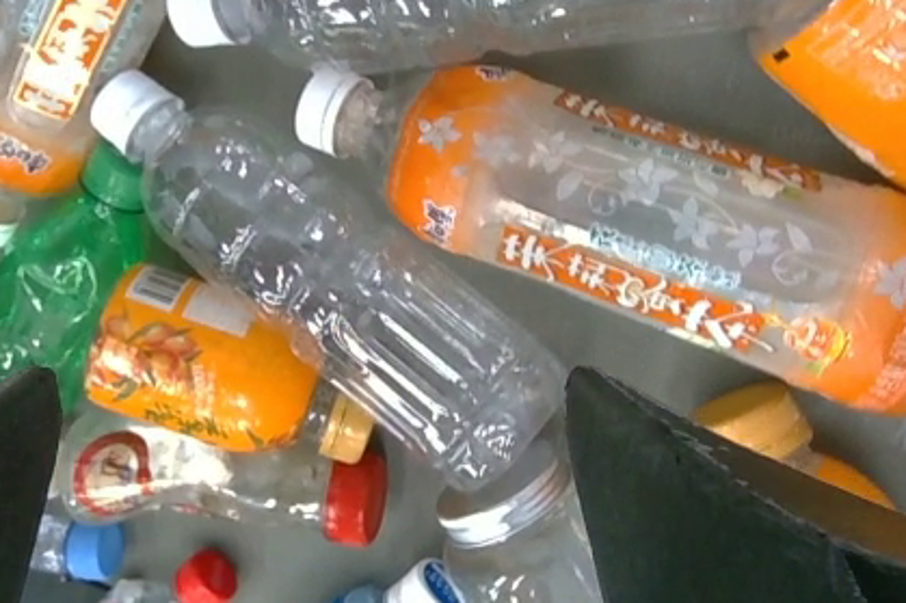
If the small orange bottle located at [757, 418] were knocked directly away from the red cap located at [206, 584], would it slide toward the right or left edge of the picture?
Answer:
right
To line the flower-printed orange bottle located at [844, 288] up vertically with the red cap located at [206, 584] in the picture, must the flower-printed orange bottle located at [844, 288] slide to the right?
Answer:
no
Which of the red cap located at [206, 584] or the small orange bottle located at [757, 418] could the wrist camera touch with a shorter straight move?
Answer:
the small orange bottle
A curtain is raised over the photo from its bottom edge. Which of the small orange bottle located at [757, 418] or the red cap located at [206, 584] gets covered first?
Answer:
the red cap
Of the two upright gridlines in a rule-of-thirds overlay, which one, right or left, is more distant from the flower-printed orange bottle located at [844, 288]?
Answer:
left
Scrolling through this picture from its lower end, which of the small orange bottle located at [757, 418] or the red cap located at [206, 584] do you come across first?
Answer:
the red cap
